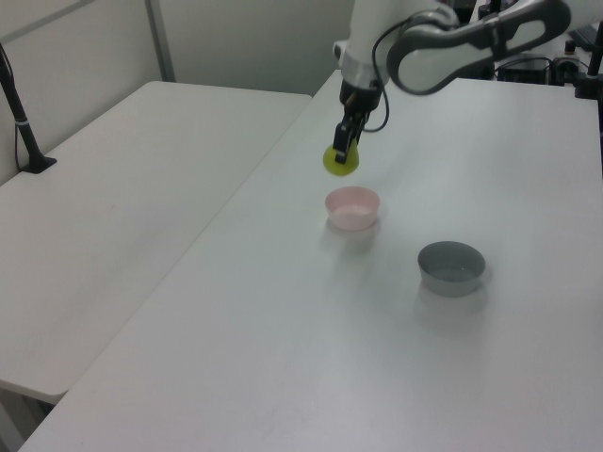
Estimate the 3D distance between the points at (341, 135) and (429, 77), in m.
0.230
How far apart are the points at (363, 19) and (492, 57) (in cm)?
21.5
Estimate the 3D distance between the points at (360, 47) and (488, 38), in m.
0.218
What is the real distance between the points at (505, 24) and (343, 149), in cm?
36.5
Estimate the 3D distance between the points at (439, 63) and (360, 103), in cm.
20.7
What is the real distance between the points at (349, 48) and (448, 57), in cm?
19.6
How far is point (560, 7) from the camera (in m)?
0.779
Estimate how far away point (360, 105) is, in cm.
102.7
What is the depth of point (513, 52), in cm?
82.3
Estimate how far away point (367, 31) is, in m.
0.922
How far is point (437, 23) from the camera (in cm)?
87.4
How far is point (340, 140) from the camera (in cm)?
105.6
